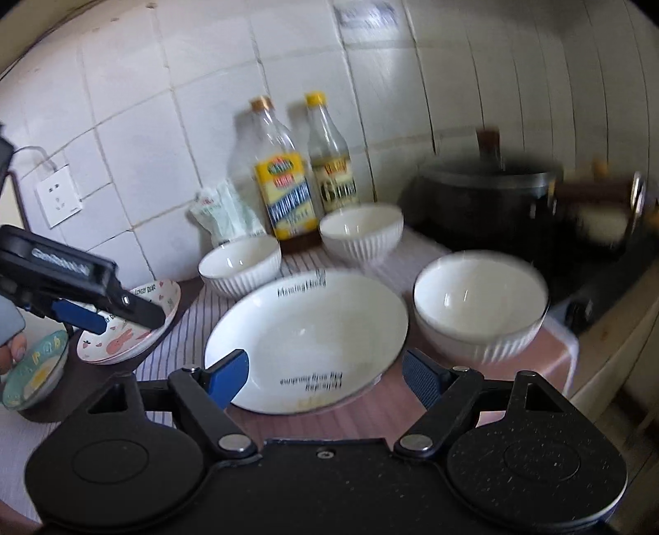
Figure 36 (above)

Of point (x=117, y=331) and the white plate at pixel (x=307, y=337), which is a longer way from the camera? point (x=117, y=331)
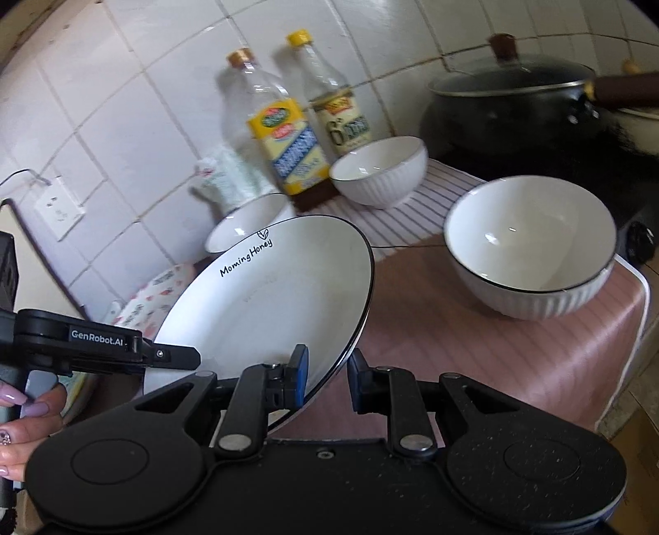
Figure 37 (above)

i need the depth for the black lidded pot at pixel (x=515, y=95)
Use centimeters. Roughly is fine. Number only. 23
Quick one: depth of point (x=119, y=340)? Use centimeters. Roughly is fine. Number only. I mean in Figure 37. 16
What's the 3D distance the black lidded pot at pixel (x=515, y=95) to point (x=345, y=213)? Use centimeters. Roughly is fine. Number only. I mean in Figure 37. 26
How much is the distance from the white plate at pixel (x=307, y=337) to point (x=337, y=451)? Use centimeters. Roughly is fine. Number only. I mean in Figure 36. 27
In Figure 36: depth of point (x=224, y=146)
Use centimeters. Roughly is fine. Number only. 45
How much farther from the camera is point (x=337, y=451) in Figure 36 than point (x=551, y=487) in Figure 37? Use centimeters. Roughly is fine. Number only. 2
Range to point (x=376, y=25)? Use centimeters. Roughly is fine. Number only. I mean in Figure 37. 36
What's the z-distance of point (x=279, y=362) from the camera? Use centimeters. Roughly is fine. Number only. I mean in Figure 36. 30
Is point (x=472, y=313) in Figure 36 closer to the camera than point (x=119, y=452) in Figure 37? no
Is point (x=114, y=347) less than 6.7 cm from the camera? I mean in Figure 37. no
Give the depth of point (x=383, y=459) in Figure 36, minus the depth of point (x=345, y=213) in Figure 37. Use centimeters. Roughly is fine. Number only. -34
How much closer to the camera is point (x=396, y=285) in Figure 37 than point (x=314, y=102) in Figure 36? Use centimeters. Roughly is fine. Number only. 16
